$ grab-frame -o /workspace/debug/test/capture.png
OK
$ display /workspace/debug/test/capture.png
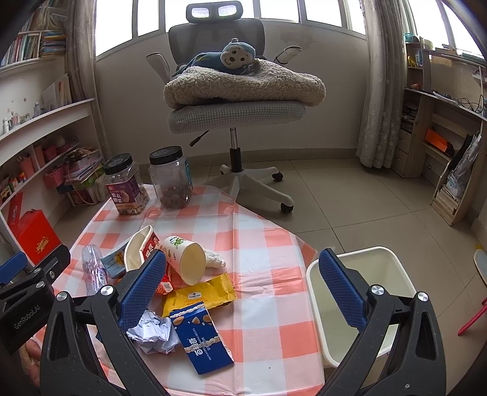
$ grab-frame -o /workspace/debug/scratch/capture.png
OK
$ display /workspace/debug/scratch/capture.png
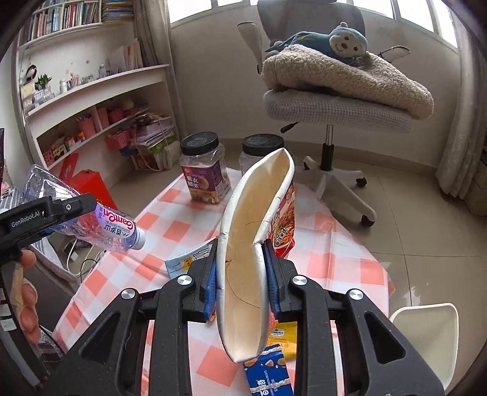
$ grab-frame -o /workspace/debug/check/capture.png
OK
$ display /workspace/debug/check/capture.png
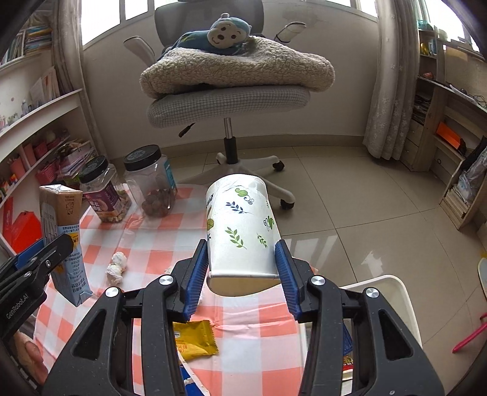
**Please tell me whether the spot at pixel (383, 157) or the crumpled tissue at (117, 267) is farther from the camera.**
the spot at pixel (383, 157)

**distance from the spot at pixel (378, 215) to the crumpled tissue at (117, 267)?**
0.988 meters

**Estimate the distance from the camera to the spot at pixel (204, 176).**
0.831 meters

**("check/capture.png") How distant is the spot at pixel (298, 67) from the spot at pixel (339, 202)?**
0.633 meters

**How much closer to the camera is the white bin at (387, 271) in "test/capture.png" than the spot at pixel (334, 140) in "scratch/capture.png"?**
0.800 meters

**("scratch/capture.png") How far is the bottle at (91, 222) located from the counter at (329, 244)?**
0.390 meters

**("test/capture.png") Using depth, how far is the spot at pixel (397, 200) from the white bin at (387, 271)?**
0.856 meters

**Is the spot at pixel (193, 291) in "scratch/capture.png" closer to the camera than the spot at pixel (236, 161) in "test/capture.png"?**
yes

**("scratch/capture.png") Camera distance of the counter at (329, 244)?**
0.346 meters

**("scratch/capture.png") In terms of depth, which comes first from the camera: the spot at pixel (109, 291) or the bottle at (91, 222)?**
the bottle at (91, 222)

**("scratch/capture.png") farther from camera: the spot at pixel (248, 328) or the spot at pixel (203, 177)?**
the spot at pixel (203, 177)

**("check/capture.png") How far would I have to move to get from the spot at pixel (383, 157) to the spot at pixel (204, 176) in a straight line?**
1.180 meters

